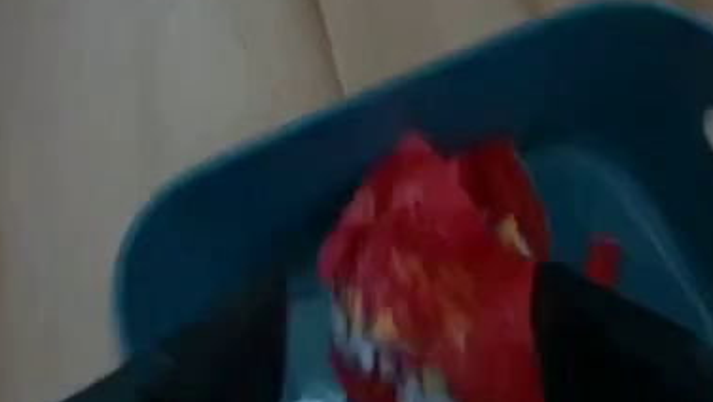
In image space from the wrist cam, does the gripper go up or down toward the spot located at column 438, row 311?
down
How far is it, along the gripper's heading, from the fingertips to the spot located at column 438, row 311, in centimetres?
2.5
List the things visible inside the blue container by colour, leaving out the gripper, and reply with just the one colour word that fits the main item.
Red
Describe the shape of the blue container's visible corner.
The corner is rounded.
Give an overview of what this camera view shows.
A dim, blurry view looks down at a dark blue container resting on a pale wooden surface. Inside the container is a crumpled-looking red item with yellow and whitish markings, and a small red piece lies to its right. Dark gripper fingers show at the bottom on either side of the red item.
